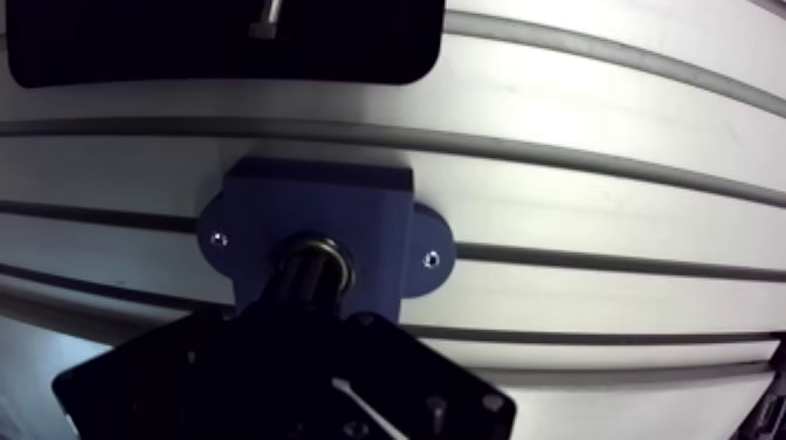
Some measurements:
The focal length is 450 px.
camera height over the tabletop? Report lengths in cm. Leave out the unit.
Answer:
17.8
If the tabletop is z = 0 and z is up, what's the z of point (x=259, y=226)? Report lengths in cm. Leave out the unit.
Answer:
2.4
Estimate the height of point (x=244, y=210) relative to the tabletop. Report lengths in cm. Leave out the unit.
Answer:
2.3
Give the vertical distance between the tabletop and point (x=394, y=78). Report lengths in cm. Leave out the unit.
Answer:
1.7
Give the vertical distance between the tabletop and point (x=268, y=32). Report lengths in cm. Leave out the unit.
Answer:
2.0
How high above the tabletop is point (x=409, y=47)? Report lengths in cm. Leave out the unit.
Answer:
1.6
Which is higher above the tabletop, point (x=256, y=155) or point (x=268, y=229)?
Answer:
point (x=268, y=229)
